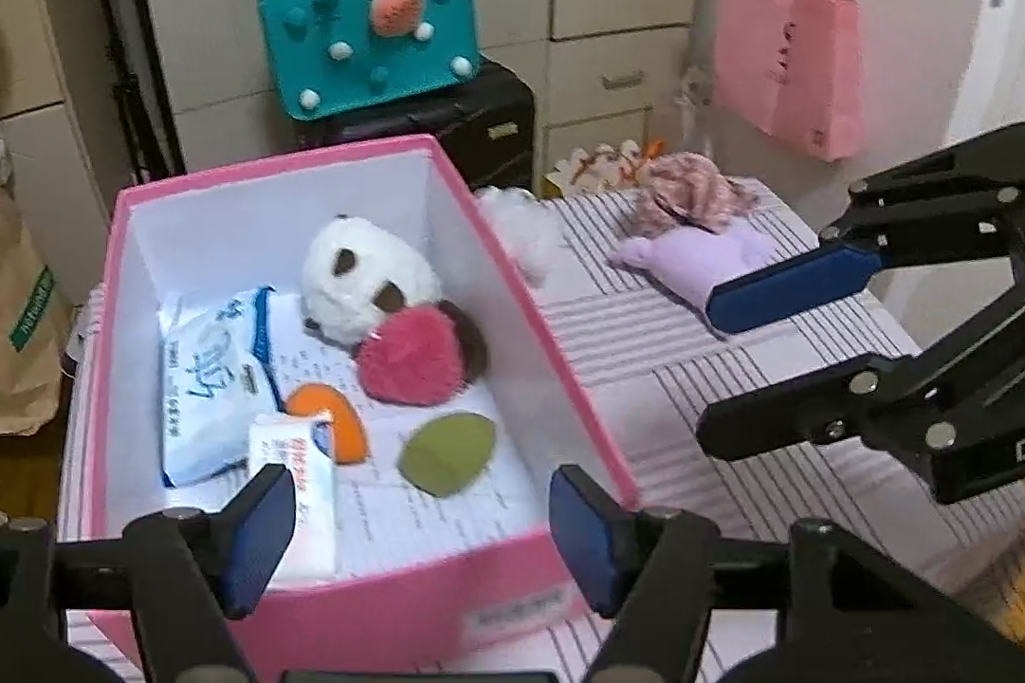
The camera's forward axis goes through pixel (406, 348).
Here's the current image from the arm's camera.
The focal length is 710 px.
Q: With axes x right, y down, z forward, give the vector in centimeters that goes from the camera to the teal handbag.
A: (-6.0, -38.4, 88.7)
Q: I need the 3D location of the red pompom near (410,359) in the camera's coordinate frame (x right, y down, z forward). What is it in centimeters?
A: (-0.2, 2.4, 38.5)
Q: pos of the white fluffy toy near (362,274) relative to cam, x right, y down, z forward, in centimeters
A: (-2.9, -2.4, 40.6)
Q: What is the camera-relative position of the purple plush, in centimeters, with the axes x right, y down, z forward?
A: (18.8, -3.7, 45.6)
